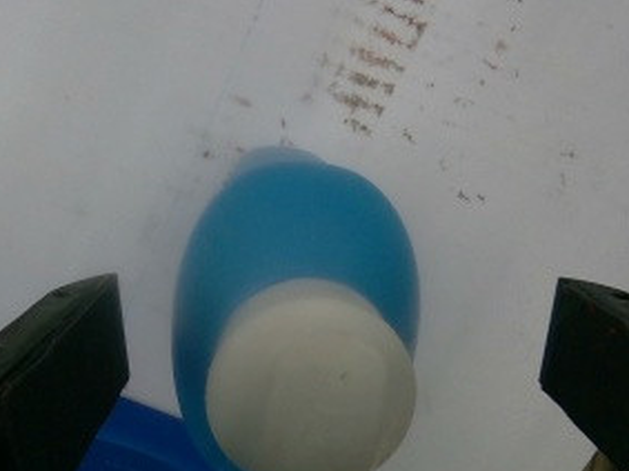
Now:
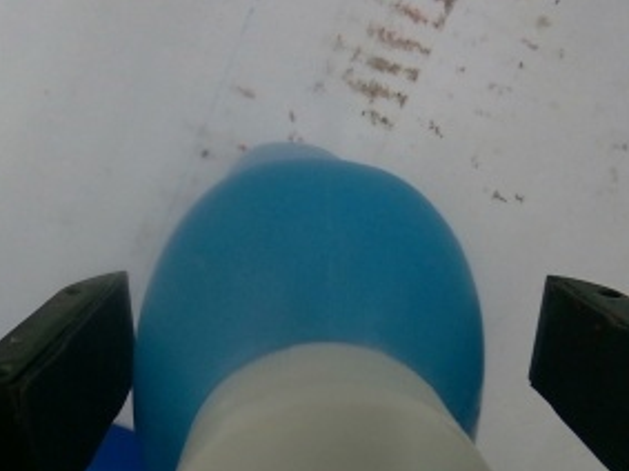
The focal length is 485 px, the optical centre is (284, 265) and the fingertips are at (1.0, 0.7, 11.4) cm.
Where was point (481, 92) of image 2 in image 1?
[448, 105]
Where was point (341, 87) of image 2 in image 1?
[326, 98]
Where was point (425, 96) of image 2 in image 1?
[400, 108]
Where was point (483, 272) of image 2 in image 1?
[449, 263]
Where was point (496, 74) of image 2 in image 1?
[461, 90]
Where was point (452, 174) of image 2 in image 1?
[422, 176]
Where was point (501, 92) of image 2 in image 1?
[465, 105]
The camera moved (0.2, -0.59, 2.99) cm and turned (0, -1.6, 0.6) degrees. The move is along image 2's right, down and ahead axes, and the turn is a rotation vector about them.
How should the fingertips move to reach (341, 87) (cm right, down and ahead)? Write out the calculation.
Match in image 1: (326, 98)
Lens distortion: small
Corrected for the turn = (326, 98) rotated by (0, 1.6, -0.6) degrees = (338, 97)
Disparity in y = 97 - 87 = 10 px
Pixels from centre = 97 - 265 = -168 px
Depth = (focal length * move down - pixels from centre * move ahead) / disparity = (485 * (-0.59) - (-168) * 2.99) / 10 = (-286.15 - (-502.32)) / 10 = 216.17 / 10 = 21.6 cm
Right of the camera = (x - centre x) * depth / focal length = (341 - 284) * 21.6 / 485 = 2.5 cm
Down from the camera = (y - centre y) * depth / focal length = (87 - 265) * 21.6 / 485 = -7.9 cm
From the fingertips = (right, down, depth) - fingertips = (2.5, -7.9, 21.6) - (1.0, 0.7, 11.4) = (1.5, -8.6, 10.2) cm
Would closing now pinch that exact spot? no
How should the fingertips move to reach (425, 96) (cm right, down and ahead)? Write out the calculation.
Match in image 1: (400, 108)
Lens distortion: small, but the parallax is too slight for a reliable depth
Estimated depth: about 21.3 cm
Right of the camera = (x - centre x) * depth / focal length = (425 - 284) * 21.3 / 485 = 6.2 cm
Down from the camera = (y - centre y) * depth / focal length = (96 - 265) * 21.3 / 485 = -7.4 cm
From the fingertips = (right, down, depth) - fingertips = (6.2, -7.4, 21.3) - (1.0, 0.7, 11.4) = (5.2, -8.1, 9.9) cm
Would closing now pinch that exact spot? no
